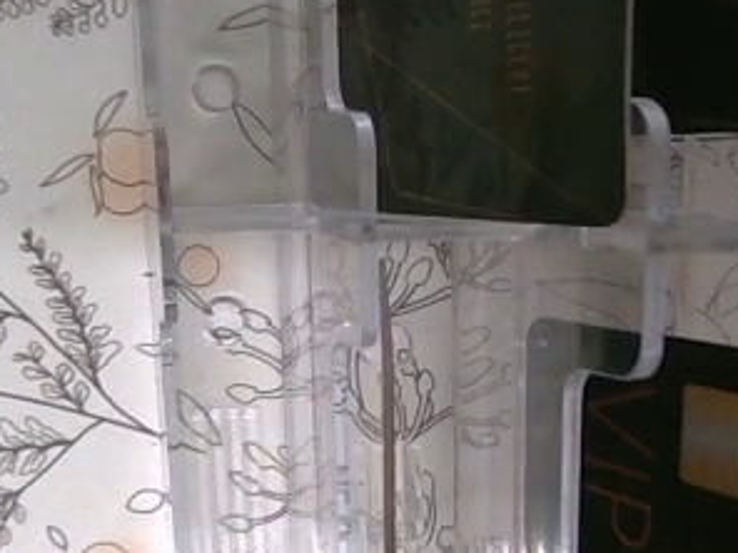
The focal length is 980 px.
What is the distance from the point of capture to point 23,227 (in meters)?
0.16

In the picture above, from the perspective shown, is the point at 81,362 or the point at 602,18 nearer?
the point at 602,18

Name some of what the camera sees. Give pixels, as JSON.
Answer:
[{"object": "clear plastic slotted rack", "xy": [248, 267]}]

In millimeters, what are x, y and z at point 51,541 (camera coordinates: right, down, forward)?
(-54, 45, 163)

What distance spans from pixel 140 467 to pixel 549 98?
0.10 m

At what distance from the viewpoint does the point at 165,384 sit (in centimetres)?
16.2

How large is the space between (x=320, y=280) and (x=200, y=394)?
0.03m

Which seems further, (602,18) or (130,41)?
(130,41)

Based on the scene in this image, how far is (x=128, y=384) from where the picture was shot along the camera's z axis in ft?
0.53

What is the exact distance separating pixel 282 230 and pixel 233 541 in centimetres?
5.5

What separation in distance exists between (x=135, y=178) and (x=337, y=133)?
0.03m

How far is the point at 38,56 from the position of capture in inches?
6.08

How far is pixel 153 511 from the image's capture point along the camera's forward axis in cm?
16.4

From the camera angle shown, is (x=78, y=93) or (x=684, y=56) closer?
(x=684, y=56)

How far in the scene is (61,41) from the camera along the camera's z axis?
15.4 centimetres

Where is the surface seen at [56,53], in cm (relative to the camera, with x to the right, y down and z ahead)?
(-4.8, -3.4, 15.5)

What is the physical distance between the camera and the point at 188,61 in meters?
0.16

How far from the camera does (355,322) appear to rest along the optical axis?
16.3 cm
